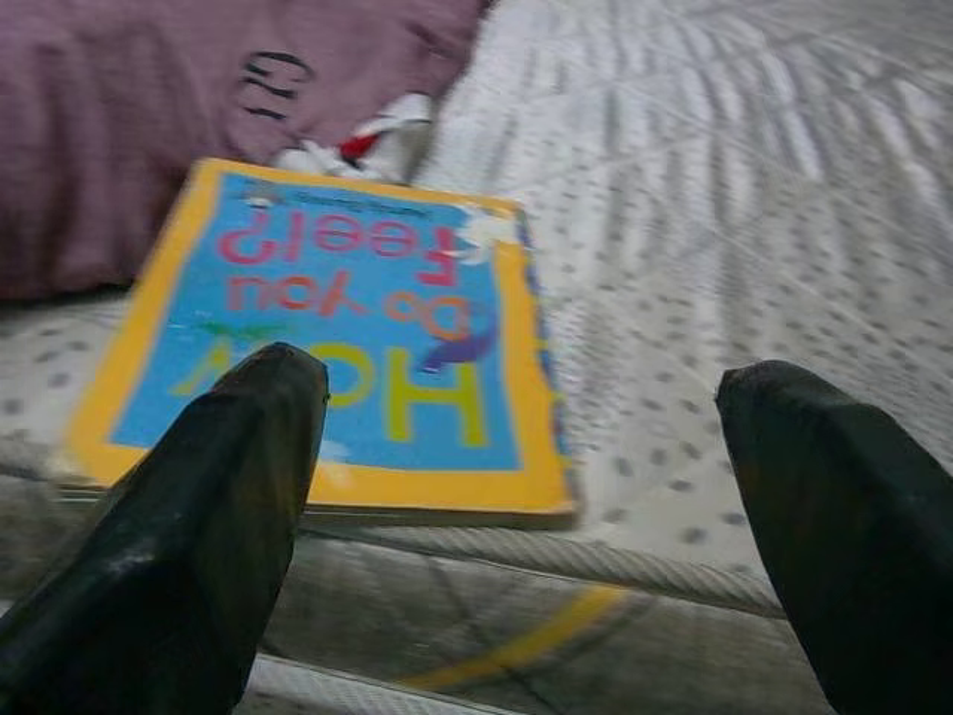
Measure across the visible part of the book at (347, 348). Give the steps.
True size ~ 16.5 cm
Opposite edges: (125, 319), (552, 376)
Apparent size = sqrt((552 - 125)**2 + (376 - 319)**2) = 431 px
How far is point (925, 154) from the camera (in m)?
0.435
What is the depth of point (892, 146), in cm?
44.1
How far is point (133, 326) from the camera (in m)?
0.224
